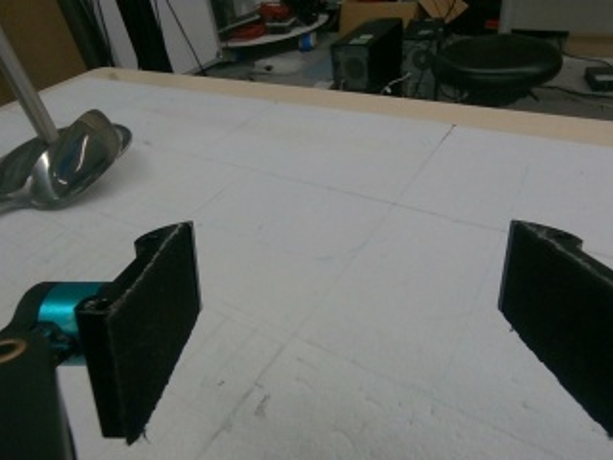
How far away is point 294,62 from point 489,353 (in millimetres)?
2803

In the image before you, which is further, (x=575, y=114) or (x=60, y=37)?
(x=60, y=37)

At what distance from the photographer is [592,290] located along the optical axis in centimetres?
7.4

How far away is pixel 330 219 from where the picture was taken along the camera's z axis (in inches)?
11.30

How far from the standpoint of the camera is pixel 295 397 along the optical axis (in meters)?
0.189

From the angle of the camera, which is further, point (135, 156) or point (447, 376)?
point (135, 156)

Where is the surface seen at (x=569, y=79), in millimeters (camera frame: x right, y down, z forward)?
(1199, -685, 1879)

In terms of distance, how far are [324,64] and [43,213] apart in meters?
2.535

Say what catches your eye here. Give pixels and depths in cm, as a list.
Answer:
- distant spoon [71,154]: 36.5 cm

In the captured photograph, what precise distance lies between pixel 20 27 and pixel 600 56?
8.261ft

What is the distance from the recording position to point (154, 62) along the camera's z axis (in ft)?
4.624

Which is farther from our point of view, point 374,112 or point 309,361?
point 374,112

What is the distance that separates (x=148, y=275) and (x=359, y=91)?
1745 millimetres

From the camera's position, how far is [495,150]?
327mm

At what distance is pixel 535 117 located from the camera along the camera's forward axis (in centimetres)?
36.0

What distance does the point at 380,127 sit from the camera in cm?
38.3

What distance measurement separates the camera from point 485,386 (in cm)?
18.1

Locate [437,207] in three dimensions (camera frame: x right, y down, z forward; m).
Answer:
(0.088, -0.015, 0.280)
